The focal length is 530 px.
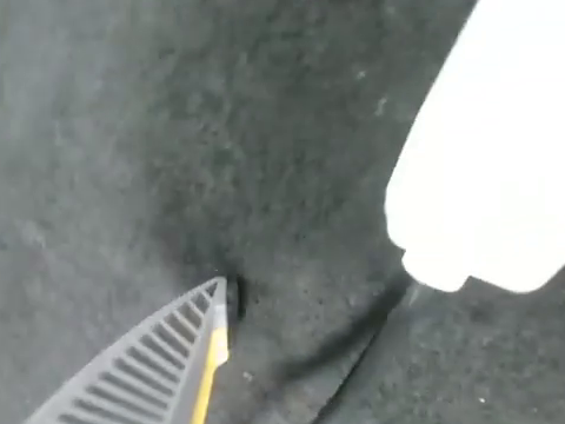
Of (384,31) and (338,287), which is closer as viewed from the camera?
(384,31)

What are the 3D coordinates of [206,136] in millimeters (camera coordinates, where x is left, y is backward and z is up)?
(16, -110, 16)

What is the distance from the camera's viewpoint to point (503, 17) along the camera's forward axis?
90 millimetres

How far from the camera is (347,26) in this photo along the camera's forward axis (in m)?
0.10

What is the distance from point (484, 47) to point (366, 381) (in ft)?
0.24

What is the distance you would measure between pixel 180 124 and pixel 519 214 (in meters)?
0.07

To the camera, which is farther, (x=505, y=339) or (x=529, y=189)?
(x=505, y=339)

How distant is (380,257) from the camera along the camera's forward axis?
0.381 ft

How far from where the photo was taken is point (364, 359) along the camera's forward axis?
121 mm

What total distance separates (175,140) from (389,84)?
0.04 meters

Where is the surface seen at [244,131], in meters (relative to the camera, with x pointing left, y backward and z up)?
(0.008, -0.109, 0.016)

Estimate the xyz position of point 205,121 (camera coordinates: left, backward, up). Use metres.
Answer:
(0.016, -0.109, 0.018)

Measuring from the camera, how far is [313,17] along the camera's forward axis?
10.0 centimetres

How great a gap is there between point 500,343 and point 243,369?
0.06m

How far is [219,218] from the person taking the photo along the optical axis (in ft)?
0.38

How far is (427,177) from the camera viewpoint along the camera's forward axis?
10.0 cm

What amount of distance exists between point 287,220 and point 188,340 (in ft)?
0.10

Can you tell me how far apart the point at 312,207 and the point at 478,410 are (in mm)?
61

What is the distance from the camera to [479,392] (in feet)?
0.40

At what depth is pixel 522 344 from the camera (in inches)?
4.64
